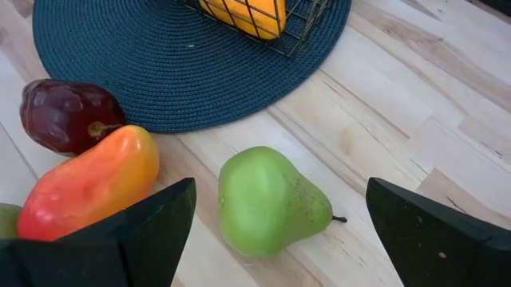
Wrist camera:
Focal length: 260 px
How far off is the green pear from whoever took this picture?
15.8 cm or so.
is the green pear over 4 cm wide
yep
